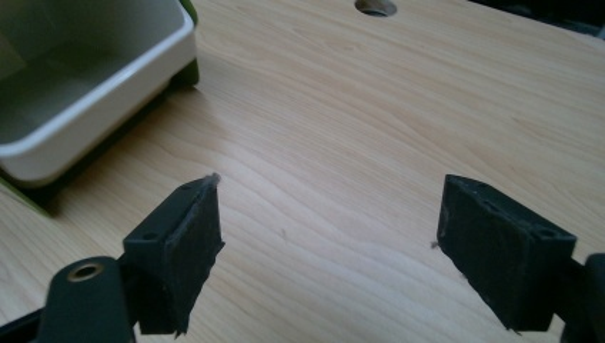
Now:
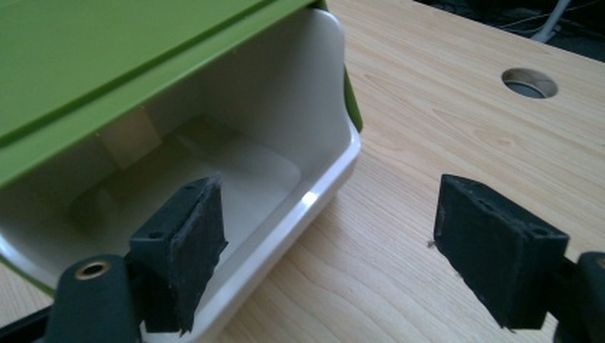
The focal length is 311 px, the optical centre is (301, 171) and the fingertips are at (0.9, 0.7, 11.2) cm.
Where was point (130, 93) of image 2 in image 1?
out of view
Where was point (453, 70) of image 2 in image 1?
[313, 0]
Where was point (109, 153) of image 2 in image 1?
out of view
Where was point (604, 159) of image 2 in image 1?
[423, 56]
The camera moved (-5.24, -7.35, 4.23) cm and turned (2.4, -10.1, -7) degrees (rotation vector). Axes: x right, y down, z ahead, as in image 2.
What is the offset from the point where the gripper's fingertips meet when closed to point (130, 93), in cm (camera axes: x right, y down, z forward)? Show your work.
Same point in image 1: out of view, so can't triangulate
Estimated depth ≈ 10.4 cm
Right of the camera = (x - centre x) · depth / focal length = (130 - 301) · 10.4 / 311 = -5.7 cm
Down from the camera = (y - centre y) · depth / focal length = (93 - 171) · 10.4 / 311 = -2.6 cm
From the fingertips = (right, down, depth) - fingertips = (-5.7, -2.6, 10.4) - (0.9, 0.7, 11.2) = (-6.6, -3.3, -0.8) cm
If I closed now, would that point be between the fingertips? no
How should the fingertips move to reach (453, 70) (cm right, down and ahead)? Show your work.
Same point in image 1: (313, 0)
Lens distortion: small
Without the rotation = (313, 0) rotated by (-2.4, 10.1, 7) degrees = (388, 18)
Disparity in x = 388 - 453 = -65 px
Pixels from centre = 388 - 301 = 87 px
Depth = (focal length · move right - pixels from centre · move ahead) / disparity = (311 · (-5.24) - 87 · 4.23) / (-65) = (-1629.64 - 368.01) / (-65) = -1997.65 / (-65) = 30.7 cm
Right of the camera = (x - centre x) · depth / focal length = (453 - 301) · 30.7 / 311 = 15.0 cm
Down from the camera = (y - centre y) · depth / focal length = (70 - 171) · 30.7 / 311 = -10.0 cm
From the fingertips = (right, down, depth) - fingertips = (15.0, -10.0, 30.7) - (0.9, 0.7, 11.2) = (14.1, -10.7, 19.5) cm
If I closed now, would that point be between the fingertips? no
